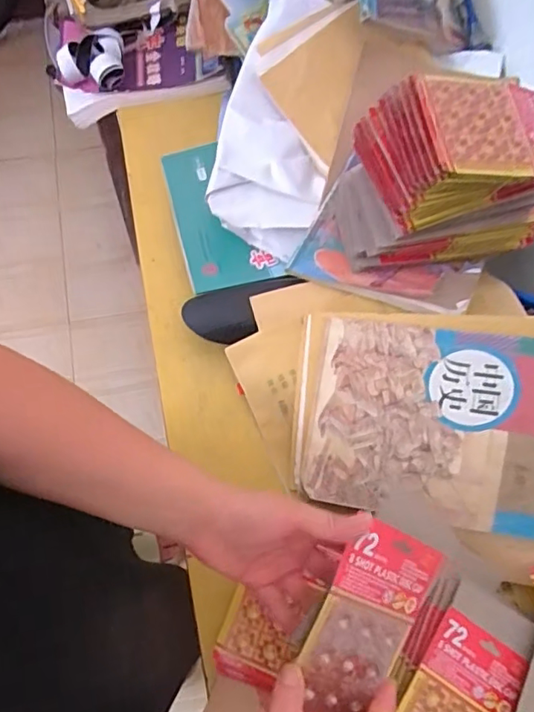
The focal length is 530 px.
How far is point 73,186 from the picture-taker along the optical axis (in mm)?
1611

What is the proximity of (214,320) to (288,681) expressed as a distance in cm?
37.0

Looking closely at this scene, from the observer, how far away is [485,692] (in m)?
0.459

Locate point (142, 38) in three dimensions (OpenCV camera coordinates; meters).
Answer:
(-0.184, -0.454, 0.785)

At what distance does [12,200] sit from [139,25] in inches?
39.97

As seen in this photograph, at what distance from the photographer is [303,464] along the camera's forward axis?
53.4 cm

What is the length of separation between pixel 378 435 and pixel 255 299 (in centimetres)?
19.2

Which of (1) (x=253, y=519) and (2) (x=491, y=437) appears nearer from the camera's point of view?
(1) (x=253, y=519)

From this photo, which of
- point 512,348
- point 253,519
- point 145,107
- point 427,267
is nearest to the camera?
point 253,519

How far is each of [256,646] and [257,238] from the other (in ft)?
1.440

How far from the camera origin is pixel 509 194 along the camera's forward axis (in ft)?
1.735

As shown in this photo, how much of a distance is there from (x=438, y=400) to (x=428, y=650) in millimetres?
221

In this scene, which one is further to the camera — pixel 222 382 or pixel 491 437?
pixel 222 382

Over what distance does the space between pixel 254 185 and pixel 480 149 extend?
0.255m

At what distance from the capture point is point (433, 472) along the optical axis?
0.518 metres

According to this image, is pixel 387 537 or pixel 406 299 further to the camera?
pixel 406 299

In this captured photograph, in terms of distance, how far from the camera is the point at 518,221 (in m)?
0.575

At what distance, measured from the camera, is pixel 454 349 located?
536 mm

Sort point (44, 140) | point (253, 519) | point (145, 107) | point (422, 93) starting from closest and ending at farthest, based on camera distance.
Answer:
1. point (253, 519)
2. point (422, 93)
3. point (145, 107)
4. point (44, 140)

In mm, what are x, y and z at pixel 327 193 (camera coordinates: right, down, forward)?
(64, -181, 632)

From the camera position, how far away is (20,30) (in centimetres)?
190.3

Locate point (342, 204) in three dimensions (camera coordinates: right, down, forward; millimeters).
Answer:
(78, -163, 611)

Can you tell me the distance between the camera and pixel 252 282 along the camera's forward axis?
0.620 m
